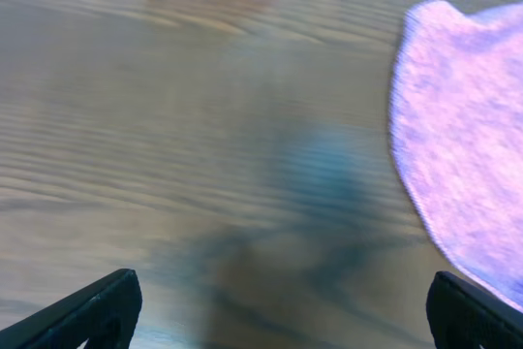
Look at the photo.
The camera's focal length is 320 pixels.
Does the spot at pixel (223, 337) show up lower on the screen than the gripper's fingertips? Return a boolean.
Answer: true
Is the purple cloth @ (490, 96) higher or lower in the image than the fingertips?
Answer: higher
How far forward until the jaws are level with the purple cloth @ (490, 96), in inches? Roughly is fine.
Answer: 9 in
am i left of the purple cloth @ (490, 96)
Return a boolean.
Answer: true
